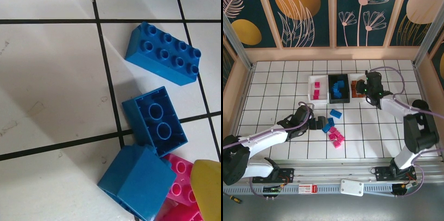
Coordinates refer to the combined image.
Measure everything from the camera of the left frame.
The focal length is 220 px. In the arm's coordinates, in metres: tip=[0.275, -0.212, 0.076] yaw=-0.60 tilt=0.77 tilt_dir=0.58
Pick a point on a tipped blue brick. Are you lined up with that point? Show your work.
Tipped blue brick: at (137, 180)
Where the gripper would land if it went straight down: (52, 159)
Offset right in the image ≈ 0.050 m
Offset up in the image ≈ -0.012 m
Image right, in the arm's axes = (cos(yaw), sin(yaw)) = (cos(-0.60), sin(-0.60)) = (0.825, -0.565)
Image up, in the arm's axes = (-sin(yaw), cos(yaw)) = (0.565, 0.825)
Move = offset right * image right + offset up * image up = 0.050 * (0.825, -0.565) + (-0.012) * (0.565, 0.825) = (0.034, -0.038) m
Goal = tip + move = (0.275, -0.212) + (0.034, -0.038) = (0.309, -0.250) m
Length of the move = sqrt(0.034^2 + (-0.038)^2) = 0.051 m
Lined up (within 0.02 m)? 0.051 >= 0.02, so no
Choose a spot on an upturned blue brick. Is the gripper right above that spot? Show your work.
Upturned blue brick: at (156, 120)
Where the gripper would land if it went straight down: (52, 159)
Offset right in the image ≈ 0.077 m
Offset up in the image ≈ 0.029 m
Image right, in the arm's axes = (cos(yaw), sin(yaw)) = (cos(-0.60), sin(-0.60)) = (0.825, -0.565)
Image up, in the arm's axes = (-sin(yaw), cos(yaw)) = (0.565, 0.825)
Move = offset right * image right + offset up * image up = 0.077 * (0.825, -0.565) + 0.029 * (0.565, 0.825) = (0.080, -0.020) m
Goal = tip + move = (0.275, -0.212) + (0.080, -0.020) = (0.355, -0.232) m
Length of the move = sqrt(0.080^2 + (-0.020)^2) = 0.082 m
Lined up (within 0.02 m)? 0.082 >= 0.02, so no
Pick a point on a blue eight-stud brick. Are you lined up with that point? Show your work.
Blue eight-stud brick: at (163, 53)
Where the gripper would land if it went straight down: (52, 159)
Offset right in the image ≈ 0.088 m
Offset up in the image ≈ 0.086 m
Image right, in the arm's axes = (cos(yaw), sin(yaw)) = (cos(-0.60), sin(-0.60)) = (0.825, -0.565)
Image up, in the arm's axes = (-sin(yaw), cos(yaw)) = (0.565, 0.825)
Move = offset right * image right + offset up * image up = 0.088 * (0.825, -0.565) + 0.086 * (0.565, 0.825) = (0.121, 0.021) m
Goal = tip + move = (0.275, -0.212) + (0.121, 0.021) = (0.396, -0.191) m
Length of the move = sqrt(0.121^2 + 0.021^2) = 0.123 m
Lined up (within 0.02 m)? 0.123 >= 0.02, so no
